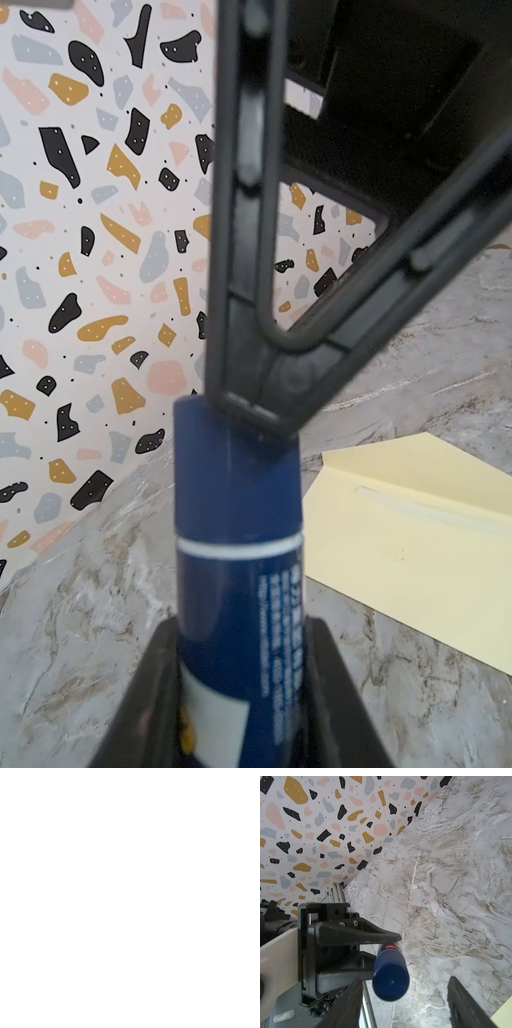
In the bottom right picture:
What distance is the blue glue stick at (391, 975) from the robot's fingertips?
-> 1.1 cm
